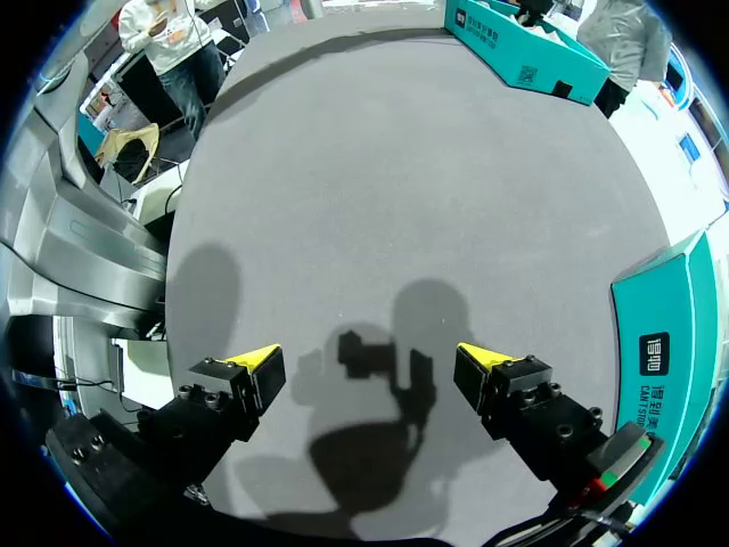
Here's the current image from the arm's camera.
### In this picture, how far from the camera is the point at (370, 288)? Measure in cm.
23.6 cm

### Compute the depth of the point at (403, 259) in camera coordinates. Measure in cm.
24.2 cm

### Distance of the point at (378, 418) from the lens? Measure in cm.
19.8 cm

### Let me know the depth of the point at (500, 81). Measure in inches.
12.9 in

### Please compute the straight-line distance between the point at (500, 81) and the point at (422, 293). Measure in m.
0.457 m

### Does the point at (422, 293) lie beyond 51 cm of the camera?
no

